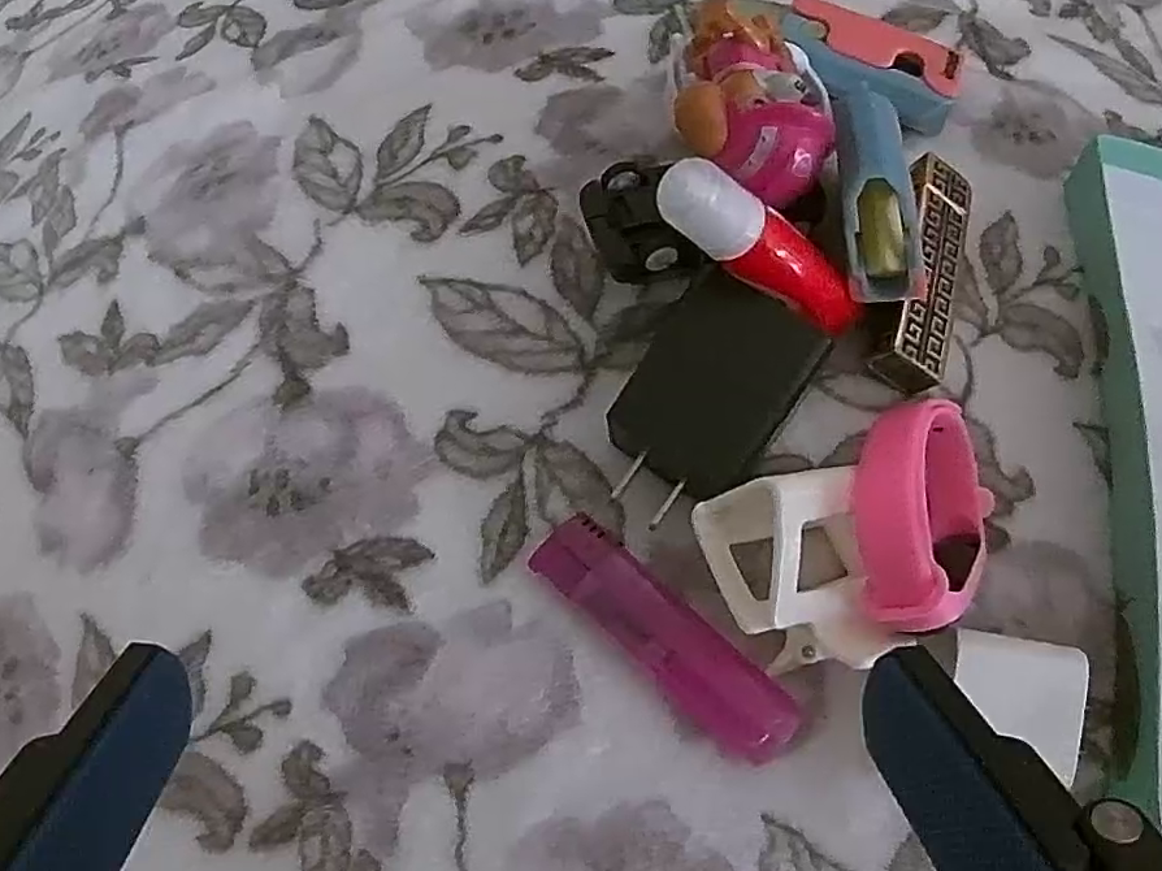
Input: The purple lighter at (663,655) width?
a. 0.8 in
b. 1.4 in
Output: a
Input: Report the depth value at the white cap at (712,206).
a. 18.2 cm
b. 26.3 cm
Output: a
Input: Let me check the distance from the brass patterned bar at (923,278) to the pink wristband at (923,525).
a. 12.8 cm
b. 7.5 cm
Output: b
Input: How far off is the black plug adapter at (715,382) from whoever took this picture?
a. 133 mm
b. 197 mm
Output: b
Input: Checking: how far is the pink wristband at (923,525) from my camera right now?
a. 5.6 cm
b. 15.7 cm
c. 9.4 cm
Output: b
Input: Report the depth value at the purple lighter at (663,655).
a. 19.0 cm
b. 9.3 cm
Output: a
